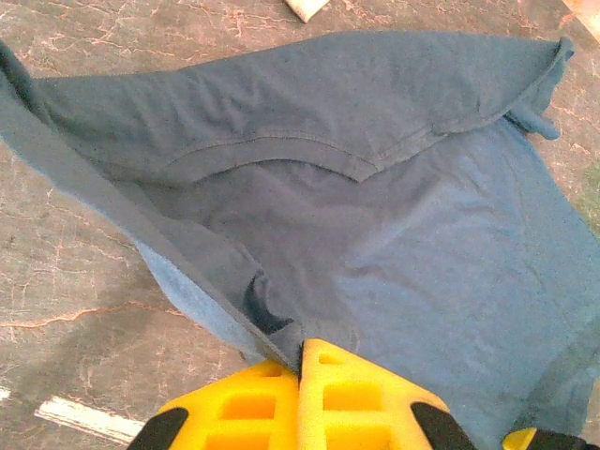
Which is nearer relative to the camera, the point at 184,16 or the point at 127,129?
the point at 127,129

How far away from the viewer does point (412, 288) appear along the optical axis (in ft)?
1.096

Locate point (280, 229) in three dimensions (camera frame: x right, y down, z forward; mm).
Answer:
(-11, 3, 287)

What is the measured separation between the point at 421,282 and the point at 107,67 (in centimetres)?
30.8

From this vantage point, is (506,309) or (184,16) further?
(506,309)

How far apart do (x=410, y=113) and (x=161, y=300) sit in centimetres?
26.4

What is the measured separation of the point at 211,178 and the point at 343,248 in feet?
0.394

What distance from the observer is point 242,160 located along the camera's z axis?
27.9 centimetres

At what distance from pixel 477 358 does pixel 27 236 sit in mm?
391

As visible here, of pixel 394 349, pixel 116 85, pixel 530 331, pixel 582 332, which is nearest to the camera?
pixel 116 85

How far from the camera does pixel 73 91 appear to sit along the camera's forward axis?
24.2 cm

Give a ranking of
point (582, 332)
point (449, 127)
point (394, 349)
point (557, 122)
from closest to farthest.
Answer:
1. point (394, 349)
2. point (449, 127)
3. point (582, 332)
4. point (557, 122)

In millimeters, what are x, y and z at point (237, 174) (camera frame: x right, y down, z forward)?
(-44, -39, 279)

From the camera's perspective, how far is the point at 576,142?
0.455m

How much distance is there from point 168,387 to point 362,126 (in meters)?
0.256

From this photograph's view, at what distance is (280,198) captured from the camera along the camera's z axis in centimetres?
28.7

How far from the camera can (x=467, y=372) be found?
35.1cm

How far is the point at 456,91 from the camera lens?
0.344 m

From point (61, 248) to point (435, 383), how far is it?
32.2 centimetres

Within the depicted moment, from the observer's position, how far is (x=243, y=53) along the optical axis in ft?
0.937

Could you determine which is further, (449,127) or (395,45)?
(449,127)

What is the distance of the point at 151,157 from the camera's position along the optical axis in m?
0.258

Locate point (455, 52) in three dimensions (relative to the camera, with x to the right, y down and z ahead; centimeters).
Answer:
(14.8, -16.0, 33.9)
